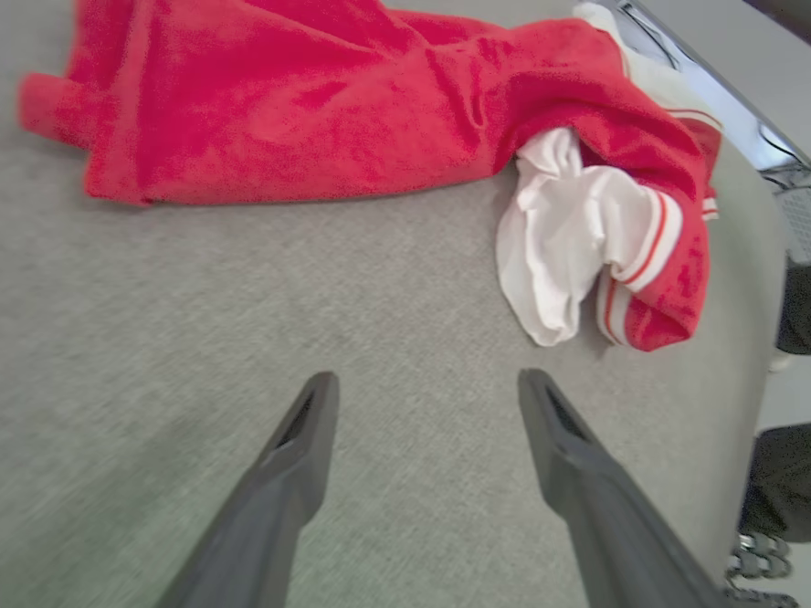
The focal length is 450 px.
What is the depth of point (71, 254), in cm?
15.3
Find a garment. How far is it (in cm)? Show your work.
Pixel: (307, 101)
Opposite edges: (89, 153), (710, 181)
Size in the image = sqrt((710 - 89)^2 + (181 - 153)^2) = 622 px
Actual size ≈ 26.4 cm
Depth = focal length * actual size / size in the image = 450 * 26.4 / 622 = 19.1 cm
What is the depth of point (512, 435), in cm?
19.3
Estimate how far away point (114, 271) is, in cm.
15.6
